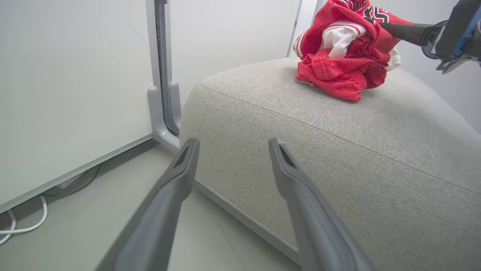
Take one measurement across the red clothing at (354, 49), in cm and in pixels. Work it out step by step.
Actual span: about 14.1 cm
Opposite edges: (308, 28), (387, 64)
Span in pixels = sqrt((387 - 308)^2 + (64 - 28)^2) = 87 px
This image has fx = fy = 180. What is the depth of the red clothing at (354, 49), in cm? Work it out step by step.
Distance = focal length * actual span / span in pixels = 180 * 14.1 / 87 = 29.2 cm
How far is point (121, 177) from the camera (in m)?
0.561
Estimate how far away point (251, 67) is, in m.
0.426
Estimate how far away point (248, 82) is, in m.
0.351
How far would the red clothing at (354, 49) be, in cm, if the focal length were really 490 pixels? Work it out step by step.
Distance = focal length * actual span / span in pixels = 490 * 14.1 / 87 = 79.4 cm
